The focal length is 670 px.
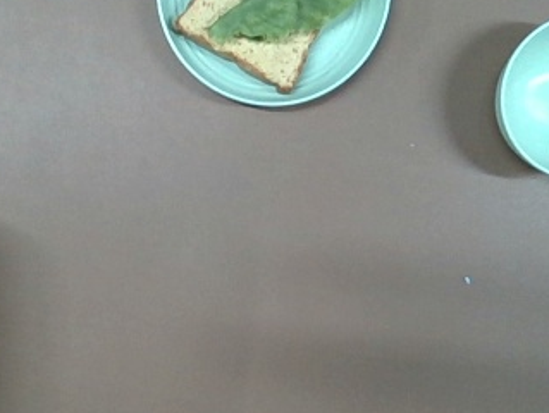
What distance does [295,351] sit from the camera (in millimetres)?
617

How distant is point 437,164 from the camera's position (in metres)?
0.62

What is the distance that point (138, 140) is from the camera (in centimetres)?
59.5

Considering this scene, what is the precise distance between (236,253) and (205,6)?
21.8 cm

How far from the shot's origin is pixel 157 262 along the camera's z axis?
0.60 metres

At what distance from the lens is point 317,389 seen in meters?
0.62

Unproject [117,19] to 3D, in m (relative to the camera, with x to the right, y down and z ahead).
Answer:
(-0.140, -0.166, 0.589)

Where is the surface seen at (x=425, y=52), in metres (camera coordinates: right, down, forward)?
(0.132, -0.136, 0.611)

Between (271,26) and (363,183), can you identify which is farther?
(363,183)

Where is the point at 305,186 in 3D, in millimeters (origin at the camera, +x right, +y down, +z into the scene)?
(27, -17, 609)

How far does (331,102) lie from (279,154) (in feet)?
0.21

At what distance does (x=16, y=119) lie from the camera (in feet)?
1.92

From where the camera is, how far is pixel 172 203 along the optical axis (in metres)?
0.60

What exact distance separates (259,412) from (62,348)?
0.631 feet

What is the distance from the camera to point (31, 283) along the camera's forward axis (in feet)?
1.95

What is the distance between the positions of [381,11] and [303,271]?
0.24 m

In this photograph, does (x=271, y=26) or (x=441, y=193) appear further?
(x=441, y=193)

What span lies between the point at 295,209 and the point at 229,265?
7.9 cm

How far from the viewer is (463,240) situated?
623 mm

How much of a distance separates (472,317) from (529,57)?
0.763 feet

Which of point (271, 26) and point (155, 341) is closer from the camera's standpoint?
point (271, 26)
